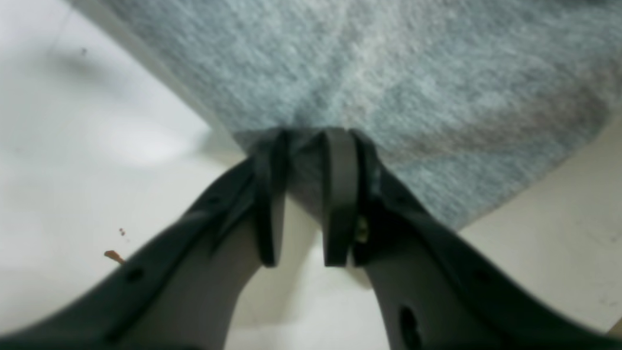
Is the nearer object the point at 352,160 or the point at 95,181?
the point at 352,160

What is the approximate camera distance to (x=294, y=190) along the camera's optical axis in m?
0.114

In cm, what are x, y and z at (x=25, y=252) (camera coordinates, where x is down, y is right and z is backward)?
(3.0, -10.9, -12.2)

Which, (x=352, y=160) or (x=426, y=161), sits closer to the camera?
(x=352, y=160)

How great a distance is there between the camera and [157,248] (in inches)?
2.50

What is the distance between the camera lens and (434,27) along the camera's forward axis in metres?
0.107

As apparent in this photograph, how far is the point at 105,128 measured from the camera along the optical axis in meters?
0.110

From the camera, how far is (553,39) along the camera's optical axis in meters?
0.108

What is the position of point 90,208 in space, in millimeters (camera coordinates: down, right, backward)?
(12, -81, -117)

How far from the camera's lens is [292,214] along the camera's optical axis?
0.120m

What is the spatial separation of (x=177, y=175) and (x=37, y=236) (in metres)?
0.060

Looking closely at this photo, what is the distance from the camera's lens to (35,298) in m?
0.128

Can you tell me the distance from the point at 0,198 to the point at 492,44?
18.4 cm

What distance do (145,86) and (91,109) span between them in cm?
2.0

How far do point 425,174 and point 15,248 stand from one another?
6.18 inches

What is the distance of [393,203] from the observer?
7.6 centimetres

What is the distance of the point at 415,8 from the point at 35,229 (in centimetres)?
15.7

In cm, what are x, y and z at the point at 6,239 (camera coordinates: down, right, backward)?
(2.4, -11.5, -12.1)

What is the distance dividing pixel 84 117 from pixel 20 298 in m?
0.082

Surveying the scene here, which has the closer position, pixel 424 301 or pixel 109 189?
pixel 424 301

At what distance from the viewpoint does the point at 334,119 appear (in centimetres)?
11.1
